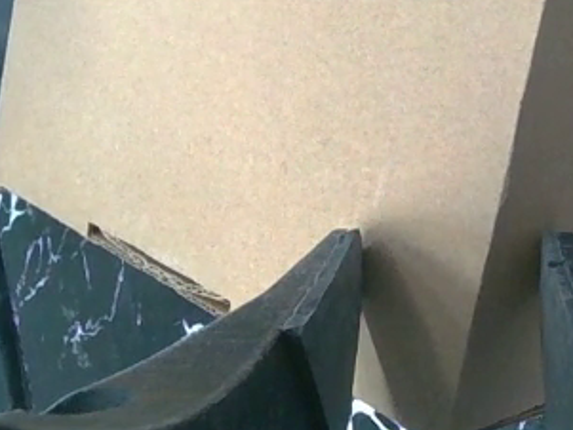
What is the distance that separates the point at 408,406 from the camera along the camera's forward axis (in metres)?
0.149

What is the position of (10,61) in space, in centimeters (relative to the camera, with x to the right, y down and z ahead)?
(-7.7, -4.5, 25.9)

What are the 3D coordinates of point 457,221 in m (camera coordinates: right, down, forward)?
(0.029, 0.001, 0.140)

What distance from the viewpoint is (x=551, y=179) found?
0.142 metres

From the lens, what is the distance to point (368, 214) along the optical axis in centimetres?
15.6

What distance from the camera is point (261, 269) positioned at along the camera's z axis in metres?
0.177

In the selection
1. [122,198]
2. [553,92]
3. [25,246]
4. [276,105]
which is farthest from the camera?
[25,246]

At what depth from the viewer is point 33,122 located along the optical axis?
0.249 m

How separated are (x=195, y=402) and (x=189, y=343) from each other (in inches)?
0.94

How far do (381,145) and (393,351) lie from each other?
0.037 metres

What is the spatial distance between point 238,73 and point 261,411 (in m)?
0.111

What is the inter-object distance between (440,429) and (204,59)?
97 millimetres

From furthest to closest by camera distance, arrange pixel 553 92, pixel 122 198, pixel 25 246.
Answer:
1. pixel 25 246
2. pixel 122 198
3. pixel 553 92

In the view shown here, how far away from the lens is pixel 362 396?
157mm

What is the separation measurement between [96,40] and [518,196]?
0.131 metres

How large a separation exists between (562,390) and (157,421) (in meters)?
0.058

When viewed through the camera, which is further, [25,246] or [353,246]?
[25,246]

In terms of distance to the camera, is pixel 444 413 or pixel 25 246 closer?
pixel 444 413

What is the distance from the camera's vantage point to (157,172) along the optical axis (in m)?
0.205

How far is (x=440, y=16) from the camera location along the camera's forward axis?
143 millimetres

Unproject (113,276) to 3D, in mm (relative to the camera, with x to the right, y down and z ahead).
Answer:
(-66, 24, 362)

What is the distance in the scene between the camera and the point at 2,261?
1.528ft

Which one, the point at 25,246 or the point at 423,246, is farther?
the point at 25,246
